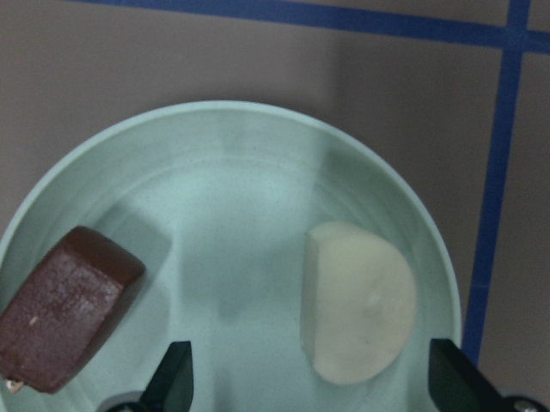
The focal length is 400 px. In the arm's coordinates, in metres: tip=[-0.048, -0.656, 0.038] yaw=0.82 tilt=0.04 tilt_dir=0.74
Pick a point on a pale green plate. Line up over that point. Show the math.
Pale green plate: pixel (210, 189)
Going straight down, the gripper lands at: (307, 348)
Error right in the image ~ -0.040 m
Error up in the image ~ 0.064 m
Image right, in the arm's axes = (cos(yaw), sin(yaw)) = (cos(0.82), sin(0.82)) = (0.682, 0.731)
Image up, in the arm's axes = (-sin(yaw), cos(yaw)) = (-0.731, 0.682)
Move = error right * image right + error up * image up = -0.040 * (0.682, 0.731) + 0.064 * (-0.731, 0.682) = (-0.074, 0.014) m
New position = tip + move = (-0.048, -0.656) + (-0.074, 0.014) = (-0.122, -0.642) m
Distance to move = sqrt((-0.074)**2 + 0.014**2) = 0.075 m
Lined up to begin with (within 0.02 m)? 0.075 >= 0.02, so no
